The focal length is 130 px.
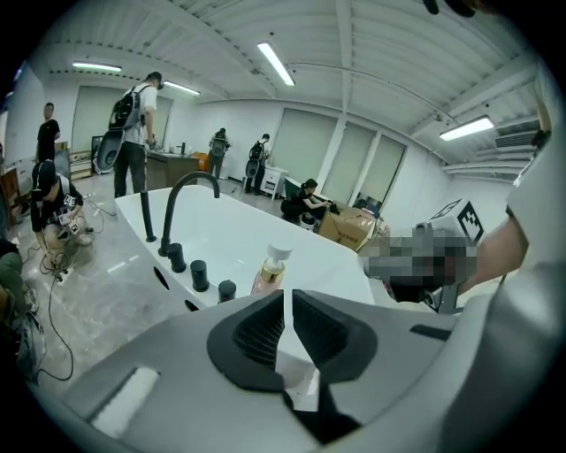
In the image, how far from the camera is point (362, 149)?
9.562 ft

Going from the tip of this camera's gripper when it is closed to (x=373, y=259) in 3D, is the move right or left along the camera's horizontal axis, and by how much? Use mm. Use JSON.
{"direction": "right", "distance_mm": 109}

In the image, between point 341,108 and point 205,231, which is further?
point 341,108

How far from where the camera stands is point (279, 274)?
20.0 centimetres

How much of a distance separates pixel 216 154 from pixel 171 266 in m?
3.620

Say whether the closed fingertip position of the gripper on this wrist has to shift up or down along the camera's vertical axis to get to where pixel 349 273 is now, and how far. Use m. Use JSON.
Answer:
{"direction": "down", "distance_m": 0.242}

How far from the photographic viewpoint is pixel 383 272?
141 millimetres

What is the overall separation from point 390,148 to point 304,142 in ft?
7.506

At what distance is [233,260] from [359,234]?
6.294 ft

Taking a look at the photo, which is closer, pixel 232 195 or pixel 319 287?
pixel 319 287

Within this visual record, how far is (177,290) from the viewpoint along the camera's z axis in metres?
0.340

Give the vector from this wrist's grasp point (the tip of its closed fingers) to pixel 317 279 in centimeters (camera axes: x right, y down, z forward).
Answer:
(22.8, 33.0, 78.7)

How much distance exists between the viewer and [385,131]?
247.3cm

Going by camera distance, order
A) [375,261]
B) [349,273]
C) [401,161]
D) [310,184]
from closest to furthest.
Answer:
[375,261]
[349,273]
[310,184]
[401,161]

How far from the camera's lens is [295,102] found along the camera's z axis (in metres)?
2.880

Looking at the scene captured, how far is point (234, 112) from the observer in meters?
3.399

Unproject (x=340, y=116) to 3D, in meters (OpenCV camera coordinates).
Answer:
(1.416, -2.798, 2.720)

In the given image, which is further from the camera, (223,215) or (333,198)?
(333,198)

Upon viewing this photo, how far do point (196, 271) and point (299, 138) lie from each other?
13.029 ft

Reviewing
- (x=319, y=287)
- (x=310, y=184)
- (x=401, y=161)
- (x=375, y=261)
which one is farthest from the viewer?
(x=401, y=161)

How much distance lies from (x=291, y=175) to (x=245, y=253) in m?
3.179

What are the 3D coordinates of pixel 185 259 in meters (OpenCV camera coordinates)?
(-0.763, 0.265, 0.871)

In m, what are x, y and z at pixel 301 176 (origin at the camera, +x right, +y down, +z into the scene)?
(0.463, -1.382, 3.636)

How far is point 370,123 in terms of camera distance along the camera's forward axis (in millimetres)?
2530

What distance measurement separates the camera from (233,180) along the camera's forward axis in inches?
160.26

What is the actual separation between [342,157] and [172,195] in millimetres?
3790

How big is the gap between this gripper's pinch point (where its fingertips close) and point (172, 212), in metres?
0.432
